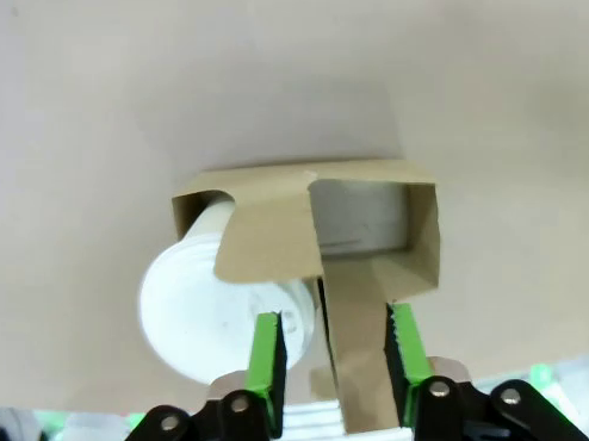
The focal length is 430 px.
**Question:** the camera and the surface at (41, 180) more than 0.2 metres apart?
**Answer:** Yes

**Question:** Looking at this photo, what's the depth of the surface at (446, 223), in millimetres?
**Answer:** Maybe 378 millimetres.

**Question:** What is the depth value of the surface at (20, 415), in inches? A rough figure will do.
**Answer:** Close to 60 inches.

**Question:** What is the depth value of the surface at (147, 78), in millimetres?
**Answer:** Roughly 336 millimetres from the viewpoint.

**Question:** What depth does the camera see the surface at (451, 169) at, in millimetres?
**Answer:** About 364 millimetres from the camera.

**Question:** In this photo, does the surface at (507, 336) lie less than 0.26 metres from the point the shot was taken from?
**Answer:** No

